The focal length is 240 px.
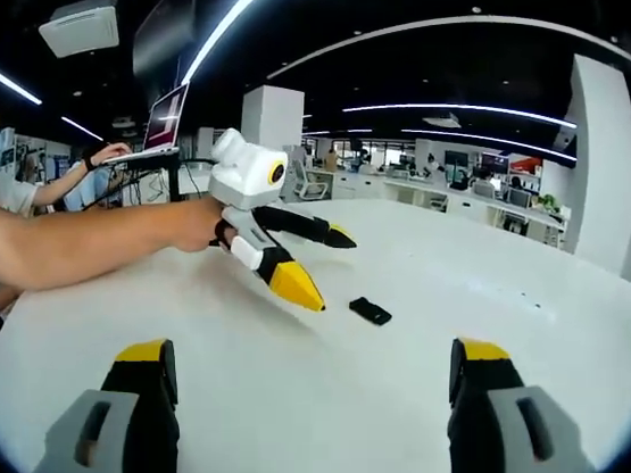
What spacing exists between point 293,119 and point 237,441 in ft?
17.057

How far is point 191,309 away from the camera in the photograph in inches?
8.11

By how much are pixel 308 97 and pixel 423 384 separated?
5.838 meters

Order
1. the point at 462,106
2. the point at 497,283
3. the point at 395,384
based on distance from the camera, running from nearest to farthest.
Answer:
the point at 395,384, the point at 497,283, the point at 462,106

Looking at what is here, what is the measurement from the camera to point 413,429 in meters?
0.101

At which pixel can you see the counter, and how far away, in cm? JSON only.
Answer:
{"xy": [325, 401], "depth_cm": 12.6}

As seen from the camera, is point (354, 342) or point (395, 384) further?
point (354, 342)

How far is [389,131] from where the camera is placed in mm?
5152

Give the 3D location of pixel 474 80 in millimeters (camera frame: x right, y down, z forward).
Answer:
(2531, -2492, 2574)

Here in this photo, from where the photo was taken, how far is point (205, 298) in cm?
22.9

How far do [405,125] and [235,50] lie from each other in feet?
13.211

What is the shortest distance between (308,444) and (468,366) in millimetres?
93

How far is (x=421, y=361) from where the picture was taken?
159mm

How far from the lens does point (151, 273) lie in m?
0.263

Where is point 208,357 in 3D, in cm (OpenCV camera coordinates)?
(-8.0, 9.1, 15.2)

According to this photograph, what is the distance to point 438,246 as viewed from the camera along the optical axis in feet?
1.426

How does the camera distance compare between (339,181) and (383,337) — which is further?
(339,181)

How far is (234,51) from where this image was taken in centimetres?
276.3
